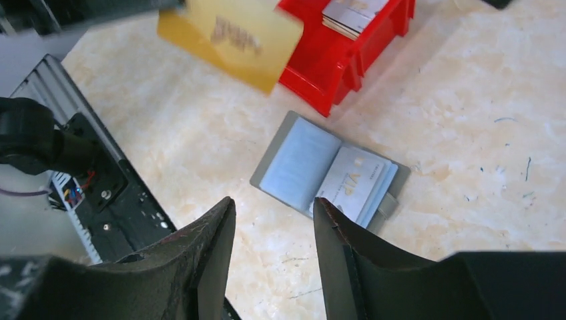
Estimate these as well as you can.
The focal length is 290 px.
Q: How far is the surface at (261, 216) from where the picture was taken? Tell me briefly.
A: Around 36.2cm.
Q: Has the surface at (221, 154) got more than 90cm of space between it and the camera? Reply YES or NO.
A: NO
Q: delta depth the surface at (307, 282) vs the surface at (186, 273)? Tell me briefly.
A: That's about 25.4cm.
Q: camera to the surface at (277, 209) distance pls
Tell me briefly.
A: Around 35.8cm.
Q: Tell me the distance from the viewpoint to the surface at (441, 145). Tell me briefly.
A: I'd say 31.3cm.
Q: Kindly provide the distance between the surface at (261, 216) and the surface at (441, 145). Tell me briefly.
A: I'd say 22.2cm.
Q: how far the surface at (13, 153) from the surface at (186, 273)
Tell me briefly.
A: Around 42.2cm.
